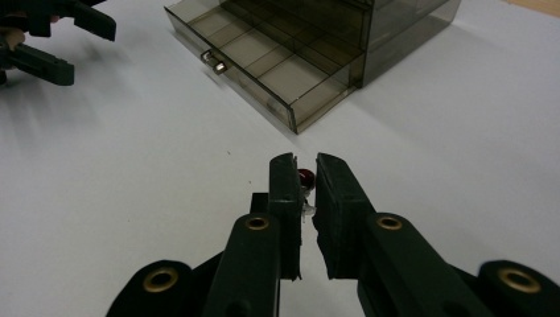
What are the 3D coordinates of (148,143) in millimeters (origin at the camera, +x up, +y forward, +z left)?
(13, 246, 113)

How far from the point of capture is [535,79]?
23.1 cm

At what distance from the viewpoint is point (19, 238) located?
8.17 inches

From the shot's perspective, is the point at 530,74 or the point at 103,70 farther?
the point at 103,70

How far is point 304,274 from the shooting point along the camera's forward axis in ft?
0.55

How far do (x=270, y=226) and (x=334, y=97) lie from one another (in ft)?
0.63

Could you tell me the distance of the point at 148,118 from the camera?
10.43 inches

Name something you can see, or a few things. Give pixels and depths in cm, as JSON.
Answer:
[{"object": "small handle", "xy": [214, 62], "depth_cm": 27.1}]

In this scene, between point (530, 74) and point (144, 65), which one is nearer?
point (530, 74)

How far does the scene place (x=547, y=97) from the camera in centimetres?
22.0

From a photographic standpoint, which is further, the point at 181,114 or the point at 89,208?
the point at 181,114

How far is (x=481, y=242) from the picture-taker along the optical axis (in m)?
0.17

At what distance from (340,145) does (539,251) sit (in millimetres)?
130

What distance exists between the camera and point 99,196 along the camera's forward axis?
22.0 cm

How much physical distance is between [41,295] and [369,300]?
213 millimetres

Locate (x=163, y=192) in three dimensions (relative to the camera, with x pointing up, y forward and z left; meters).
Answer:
(-0.026, 0.215, 0.087)

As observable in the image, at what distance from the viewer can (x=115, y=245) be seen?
195 millimetres

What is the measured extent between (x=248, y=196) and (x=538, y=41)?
0.953ft
